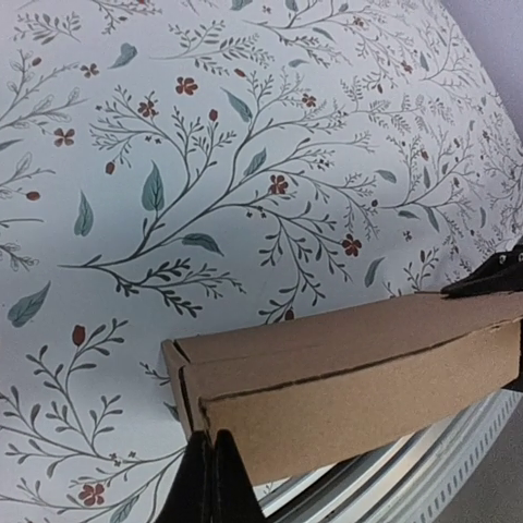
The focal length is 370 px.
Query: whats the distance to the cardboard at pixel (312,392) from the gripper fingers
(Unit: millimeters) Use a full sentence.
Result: The gap from the gripper tips to the cardboard at pixel (312,392) is around 49mm.
